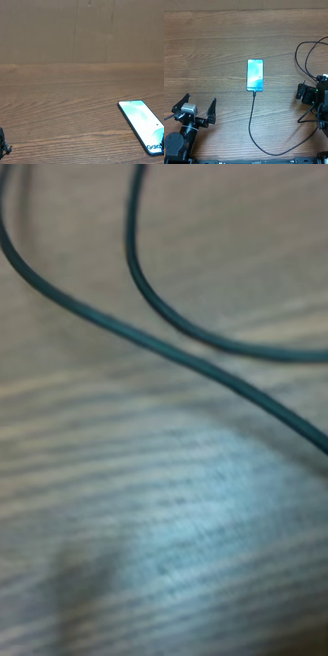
the spot at pixel (3,158) depth estimate: 24.9 centimeters.
lens-to-spot at pixel (162,106) distance: 42.4 centimeters.
the plain brown panel at (23,30) vs the spot at pixel (65,96) farther: The plain brown panel at (23,30).
depth to the spot at pixel (51,124): 32.5 centimeters.
nearer to lens (the spot at pixel (118,14) / the spot at pixel (70,157)): The spot at pixel (70,157).
Euclidean distance the plain brown panel at (23,30) to the spot at pixel (162,106): 51.3 centimeters.
the spot at pixel (62,157) range from camera: 26.2 centimeters.
